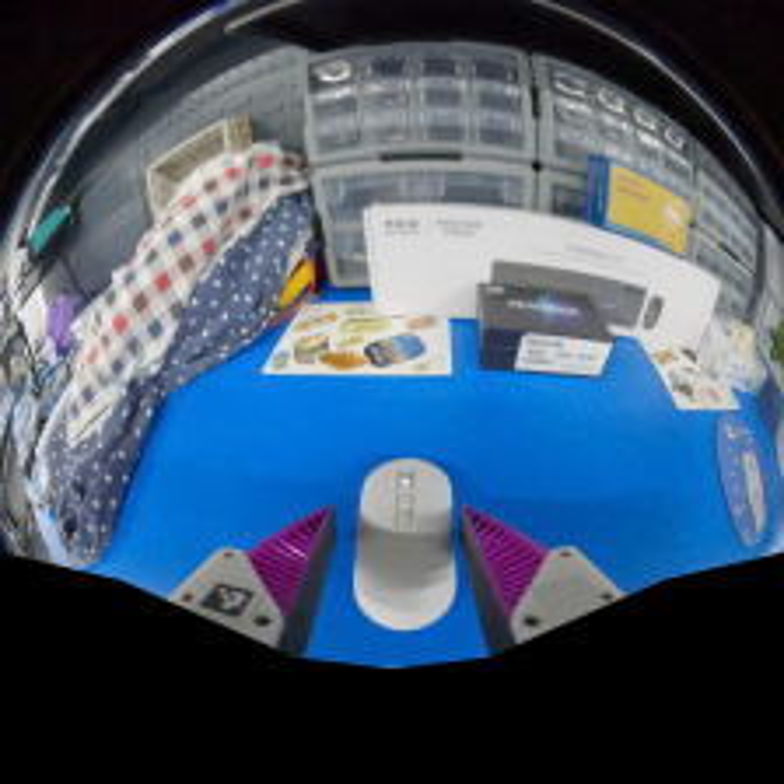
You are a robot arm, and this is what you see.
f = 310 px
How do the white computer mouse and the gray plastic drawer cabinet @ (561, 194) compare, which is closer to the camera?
The white computer mouse.
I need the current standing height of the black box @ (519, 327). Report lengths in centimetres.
Around 5.4 cm.
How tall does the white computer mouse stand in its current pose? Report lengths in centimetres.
Around 2.6 cm.
